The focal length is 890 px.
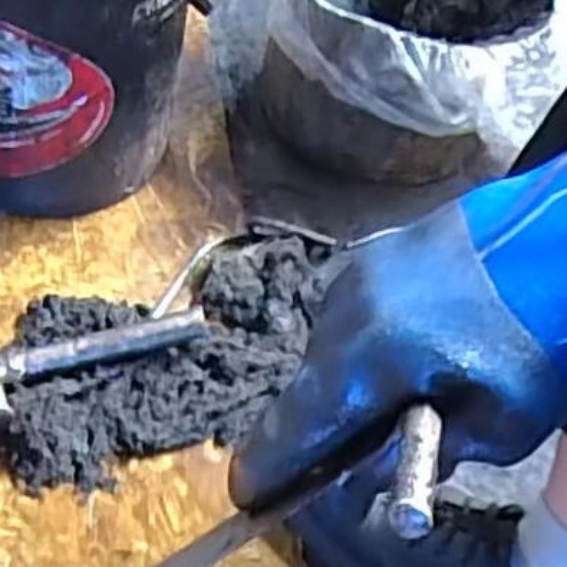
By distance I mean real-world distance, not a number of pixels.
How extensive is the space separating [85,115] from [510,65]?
1.349ft

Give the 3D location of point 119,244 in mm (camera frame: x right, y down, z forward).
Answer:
(-166, -39, 895)

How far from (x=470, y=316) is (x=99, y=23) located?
0.514 metres

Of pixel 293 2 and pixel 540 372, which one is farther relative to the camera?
pixel 293 2

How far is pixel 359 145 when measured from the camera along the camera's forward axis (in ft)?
3.255

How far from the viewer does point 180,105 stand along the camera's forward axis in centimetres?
107.4

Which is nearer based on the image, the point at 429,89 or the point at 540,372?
the point at 540,372

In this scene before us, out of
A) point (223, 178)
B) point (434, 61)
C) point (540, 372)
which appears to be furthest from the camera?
point (223, 178)

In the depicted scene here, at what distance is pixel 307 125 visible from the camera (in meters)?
1.010

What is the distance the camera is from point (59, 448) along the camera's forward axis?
72.0cm

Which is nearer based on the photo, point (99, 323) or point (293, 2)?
point (99, 323)

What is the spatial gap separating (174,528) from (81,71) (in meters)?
0.389

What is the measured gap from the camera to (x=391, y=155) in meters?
0.988

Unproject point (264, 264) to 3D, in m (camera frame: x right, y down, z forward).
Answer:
(-0.019, -0.019, 0.861)

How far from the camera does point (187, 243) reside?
0.909m

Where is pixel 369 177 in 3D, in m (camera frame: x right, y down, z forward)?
(0.094, -0.121, 1.020)

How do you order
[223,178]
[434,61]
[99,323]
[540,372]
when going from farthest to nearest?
[223,178]
[434,61]
[99,323]
[540,372]

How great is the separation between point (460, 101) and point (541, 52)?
0.370 feet

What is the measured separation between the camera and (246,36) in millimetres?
1187

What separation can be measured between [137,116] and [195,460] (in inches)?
13.02

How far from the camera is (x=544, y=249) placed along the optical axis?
0.318m

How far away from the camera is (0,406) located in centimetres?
70.9

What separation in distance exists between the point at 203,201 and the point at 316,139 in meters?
0.160
